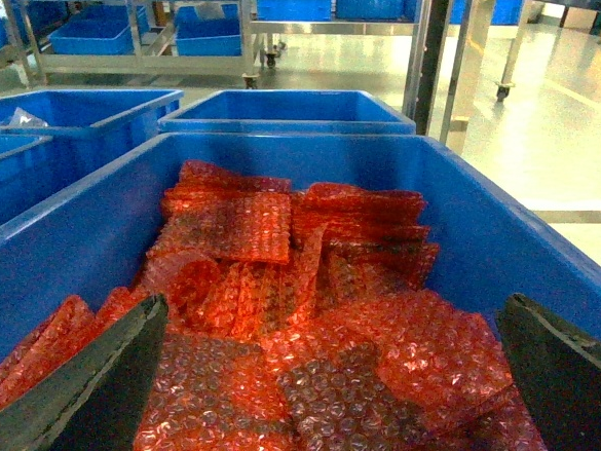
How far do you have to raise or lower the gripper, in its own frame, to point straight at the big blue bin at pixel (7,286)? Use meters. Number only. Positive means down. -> 0.088
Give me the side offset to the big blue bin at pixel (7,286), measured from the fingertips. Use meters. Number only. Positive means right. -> -0.179
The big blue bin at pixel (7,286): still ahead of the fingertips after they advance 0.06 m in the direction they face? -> yes
